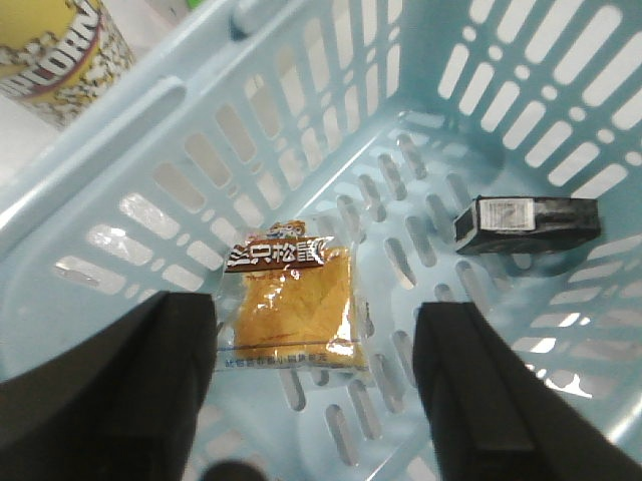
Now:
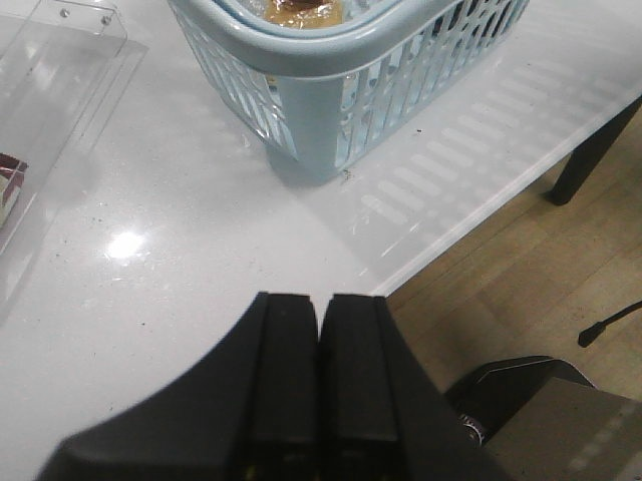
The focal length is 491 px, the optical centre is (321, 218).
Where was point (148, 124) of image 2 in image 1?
hidden
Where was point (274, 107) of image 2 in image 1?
out of view
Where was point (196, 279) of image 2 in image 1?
out of view
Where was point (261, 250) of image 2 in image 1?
out of view
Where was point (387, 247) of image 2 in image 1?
out of view
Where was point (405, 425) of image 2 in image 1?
on the gripper
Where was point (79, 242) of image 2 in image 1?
out of view
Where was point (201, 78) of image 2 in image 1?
hidden
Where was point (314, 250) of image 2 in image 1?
out of view
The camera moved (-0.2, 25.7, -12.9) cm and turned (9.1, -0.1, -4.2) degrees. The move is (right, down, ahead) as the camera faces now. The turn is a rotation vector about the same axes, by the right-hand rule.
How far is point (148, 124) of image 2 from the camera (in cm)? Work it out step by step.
In image 1: hidden, so can't triangulate
Depth by eye ≈ 44.3 cm
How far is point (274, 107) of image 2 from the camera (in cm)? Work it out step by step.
In image 1: out of view, so can't triangulate
Depth by eye ≈ 32.9 cm
